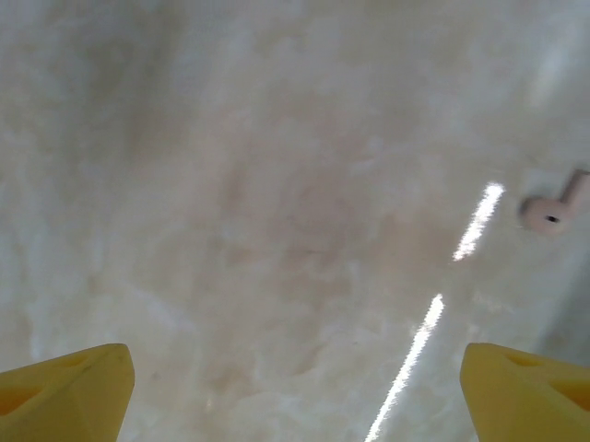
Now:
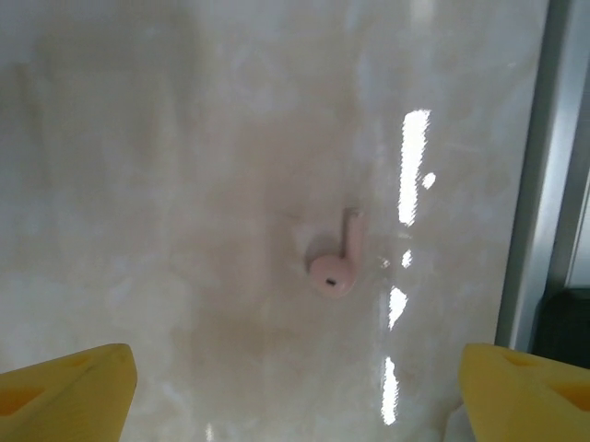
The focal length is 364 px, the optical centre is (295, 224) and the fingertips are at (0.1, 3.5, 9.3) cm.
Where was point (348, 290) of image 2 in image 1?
[564, 229]
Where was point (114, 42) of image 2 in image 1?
out of view
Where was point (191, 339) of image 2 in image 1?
[400, 230]
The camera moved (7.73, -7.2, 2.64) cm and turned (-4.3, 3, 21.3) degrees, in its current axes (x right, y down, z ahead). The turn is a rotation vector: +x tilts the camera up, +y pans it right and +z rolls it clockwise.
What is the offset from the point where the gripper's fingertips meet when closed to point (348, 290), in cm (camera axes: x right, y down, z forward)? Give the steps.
Match in image 1: (564, 229)
Lens distortion: small
With the camera's turn undone = (564, 229) rotated by (4.3, -3, -21.3) degrees = (518, 110)
Disparity in y = 110 - 290 = -180 px
Pixels from centre = 110 - 224 = -114 px
Depth = (focal length * move down - pixels from centre * move ahead) / disparity = (364 * (-7.2) - (-114) * 2.64) / (-180) = (-2620.8 - (-300.96)) / (-180) = -2319.84 / (-180) = 12.9 cm
Right of the camera = (x - centre x) * depth / focal length = (348 - 295) * 12.9 / 364 = 1.9 cm
Down from the camera = (y - centre y) * depth / focal length = (290 - 224) * 12.9 / 364 = 2.3 cm
From the fingertips = (right, down, depth) - fingertips = (1.9, 2.3, 12.9) - (0.1, 3.5, 9.3) = (1.8, -1.2, 3.6) cm
Between the fingers? no
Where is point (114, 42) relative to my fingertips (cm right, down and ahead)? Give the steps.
Match in image 1: out of view, so can't triangulate
Depth ~ 11.6 cm
Right of the camera = (x - centre x) * depth / focal length = (114 - 295) * 11.6 / 364 = -5.8 cm
Down from the camera = (y - centre y) * depth / focal length = (42 - 224) * 11.6 / 364 = -5.8 cm
From the fingertips = (right, down, depth) - fingertips = (-5.8, -5.8, 11.6) - (0.1, 3.5, 9.3) = (-5.9, -9.3, 2.3) cm
Between the fingers? no
